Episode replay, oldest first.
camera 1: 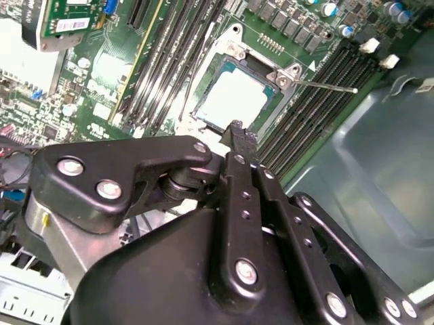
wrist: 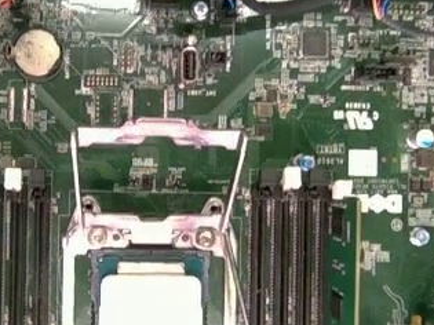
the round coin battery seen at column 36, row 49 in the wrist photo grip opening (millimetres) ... 23
